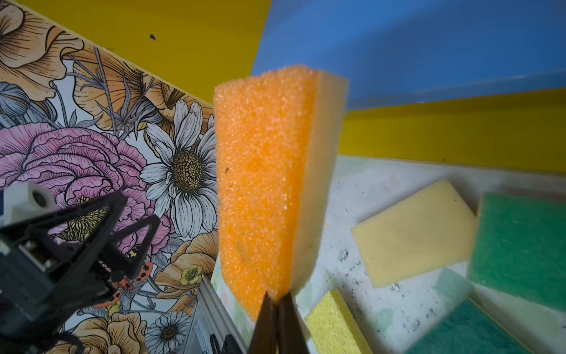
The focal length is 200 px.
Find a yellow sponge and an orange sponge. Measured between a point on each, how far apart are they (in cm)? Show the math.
Yellow sponge: at (337, 334), depth ≈ 23.9 cm
Orange sponge: at (278, 112), depth ≈ 6.9 cm
Gap in the image plane ≈ 20.4 cm
Depth gap = 23.9 - 6.9 = 17.0 cm
Total distance = √(gap in the image plane² + depth gap²) = √(20.4² + 17.0²) = 26.6 cm
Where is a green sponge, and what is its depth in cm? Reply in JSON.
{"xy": [506, 267], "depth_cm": 14.7}
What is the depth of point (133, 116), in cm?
44.5
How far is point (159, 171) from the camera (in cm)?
49.4
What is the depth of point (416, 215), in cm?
21.1
